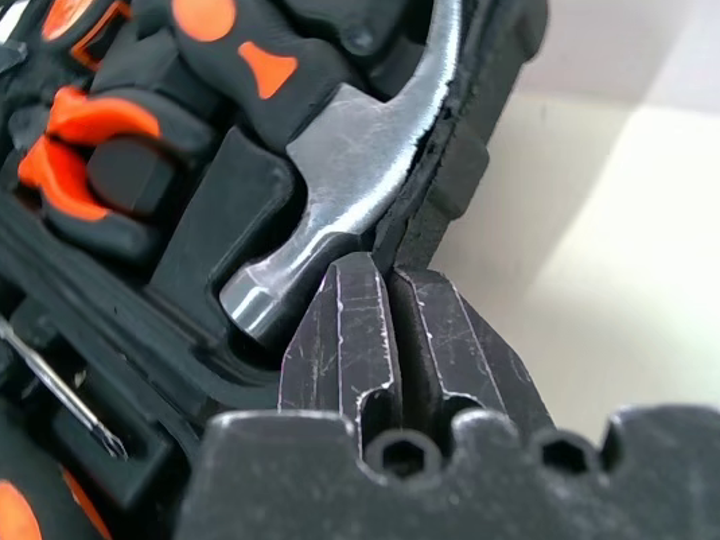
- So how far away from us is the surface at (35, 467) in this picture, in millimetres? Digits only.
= 142
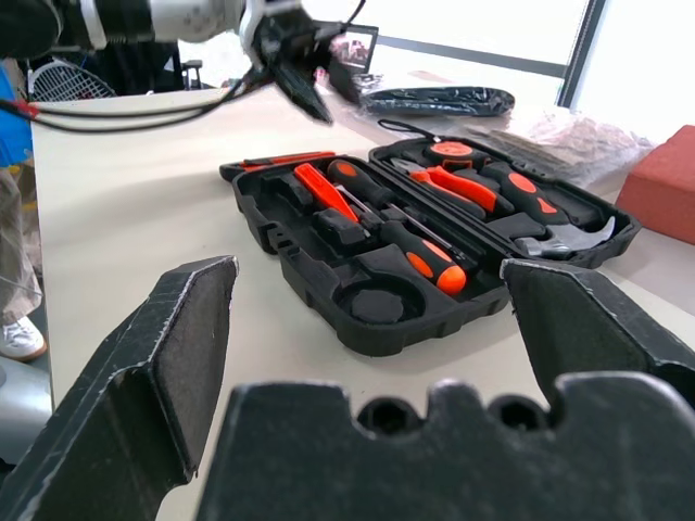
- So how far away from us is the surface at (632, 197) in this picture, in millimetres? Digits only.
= 415
